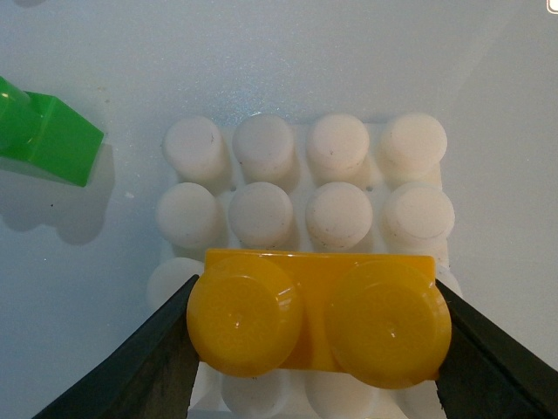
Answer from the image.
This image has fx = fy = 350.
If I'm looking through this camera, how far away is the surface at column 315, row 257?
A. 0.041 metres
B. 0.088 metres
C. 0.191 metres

B

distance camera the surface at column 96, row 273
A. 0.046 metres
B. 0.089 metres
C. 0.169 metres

C

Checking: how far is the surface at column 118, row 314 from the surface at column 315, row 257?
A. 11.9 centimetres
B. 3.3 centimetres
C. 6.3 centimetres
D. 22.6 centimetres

A

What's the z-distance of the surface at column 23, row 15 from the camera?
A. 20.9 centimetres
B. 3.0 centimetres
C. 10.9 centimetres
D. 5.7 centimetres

A

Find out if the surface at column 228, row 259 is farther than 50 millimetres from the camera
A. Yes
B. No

A

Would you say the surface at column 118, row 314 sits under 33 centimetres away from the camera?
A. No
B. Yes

B

